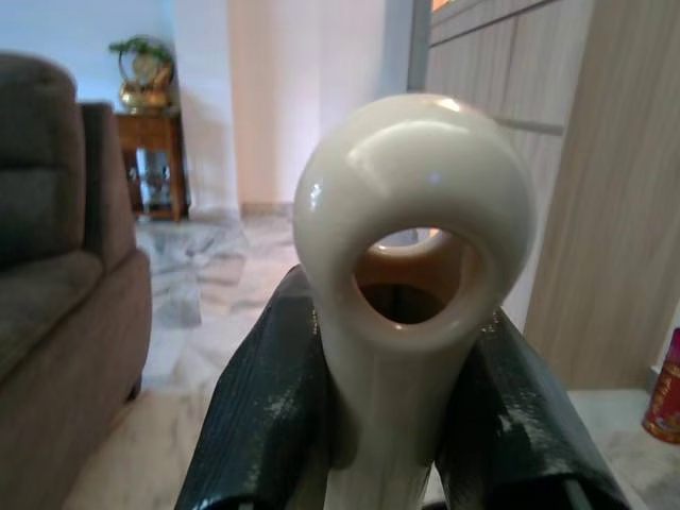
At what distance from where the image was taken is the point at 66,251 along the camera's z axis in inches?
33.47

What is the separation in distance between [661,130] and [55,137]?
1318 mm

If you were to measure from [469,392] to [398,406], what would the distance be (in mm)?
13

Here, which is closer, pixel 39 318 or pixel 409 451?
pixel 409 451

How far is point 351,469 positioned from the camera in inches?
2.94

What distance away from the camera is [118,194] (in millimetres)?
989

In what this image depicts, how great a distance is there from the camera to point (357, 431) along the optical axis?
0.068 meters

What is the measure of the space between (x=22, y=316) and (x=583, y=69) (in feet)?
4.021

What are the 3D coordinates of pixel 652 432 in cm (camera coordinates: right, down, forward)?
(80.5, 47.2, 114.6)

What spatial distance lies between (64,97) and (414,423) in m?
0.982

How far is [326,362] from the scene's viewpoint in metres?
0.064

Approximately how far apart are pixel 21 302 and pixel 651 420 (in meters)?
1.469

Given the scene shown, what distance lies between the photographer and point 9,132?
0.768m

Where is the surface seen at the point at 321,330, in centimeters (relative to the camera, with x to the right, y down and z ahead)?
(-0.4, 1.1, 6.1)

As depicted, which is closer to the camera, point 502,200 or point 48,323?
point 502,200

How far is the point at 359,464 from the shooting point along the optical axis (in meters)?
0.073

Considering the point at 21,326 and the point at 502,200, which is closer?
the point at 502,200

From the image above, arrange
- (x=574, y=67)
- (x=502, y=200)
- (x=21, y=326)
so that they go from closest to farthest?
(x=502, y=200) → (x=21, y=326) → (x=574, y=67)

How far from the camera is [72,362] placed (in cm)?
80.7

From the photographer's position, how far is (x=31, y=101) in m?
0.774

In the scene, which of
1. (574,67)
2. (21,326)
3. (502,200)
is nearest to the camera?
(502,200)

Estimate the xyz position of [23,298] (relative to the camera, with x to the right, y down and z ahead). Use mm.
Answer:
(-561, 76, 743)
